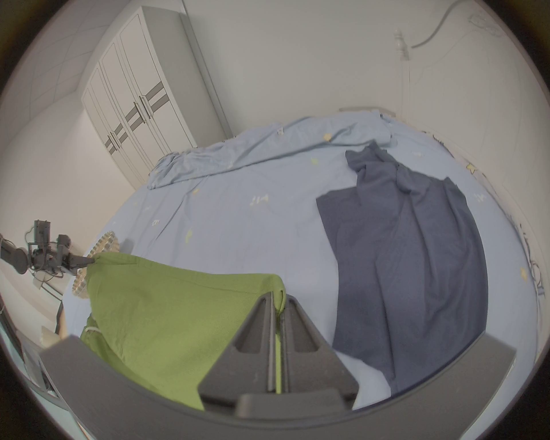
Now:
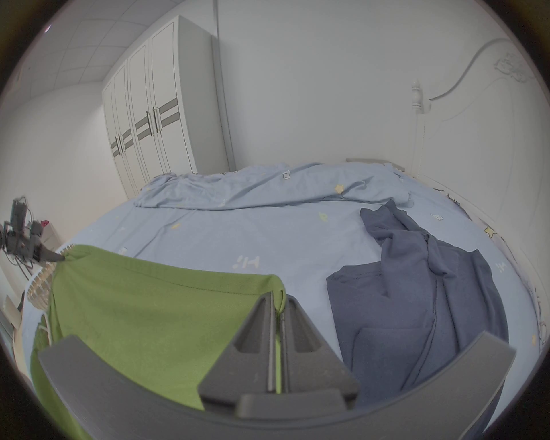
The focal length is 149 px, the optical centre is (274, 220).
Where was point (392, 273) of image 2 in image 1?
[364, 191]
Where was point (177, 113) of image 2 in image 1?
[165, 96]
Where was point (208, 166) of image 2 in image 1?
[206, 139]
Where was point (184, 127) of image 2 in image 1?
[176, 107]
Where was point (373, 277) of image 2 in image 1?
[350, 195]
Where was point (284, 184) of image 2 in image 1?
[280, 139]
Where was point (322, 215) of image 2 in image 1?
[313, 160]
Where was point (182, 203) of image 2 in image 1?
[194, 174]
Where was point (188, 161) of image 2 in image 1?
[186, 138]
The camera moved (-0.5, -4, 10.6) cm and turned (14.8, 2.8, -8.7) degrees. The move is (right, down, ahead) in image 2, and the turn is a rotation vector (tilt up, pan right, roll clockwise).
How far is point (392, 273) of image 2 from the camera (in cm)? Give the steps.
Same point in image 1: (364, 191)
Lens distortion: too large to triangulate
Estimated depth ≈ 18.0 cm
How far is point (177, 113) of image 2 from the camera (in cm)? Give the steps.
Same point in image 1: (165, 96)
Lens distortion: too large to triangulate
Estimated depth ≈ 86.7 cm
